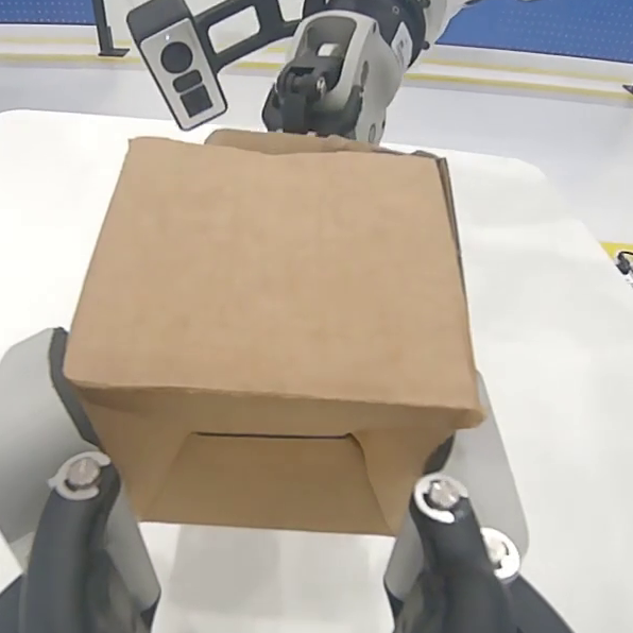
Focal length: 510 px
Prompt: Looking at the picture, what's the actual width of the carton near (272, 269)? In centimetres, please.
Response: ~7.8 cm.

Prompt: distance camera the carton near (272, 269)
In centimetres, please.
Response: ~10.9 cm.

